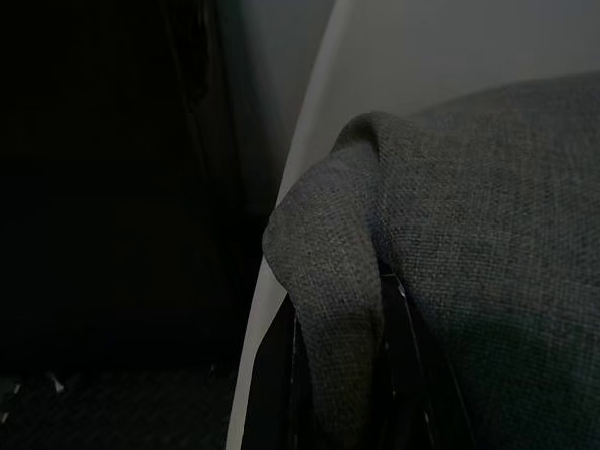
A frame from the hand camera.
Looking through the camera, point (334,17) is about 39.4 cm away.
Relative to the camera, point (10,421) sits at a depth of 74.5 cm.
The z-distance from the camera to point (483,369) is 7.8 cm.
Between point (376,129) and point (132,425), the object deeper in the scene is point (132,425).
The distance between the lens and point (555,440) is 7.0 cm.
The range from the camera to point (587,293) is 7.7 cm.
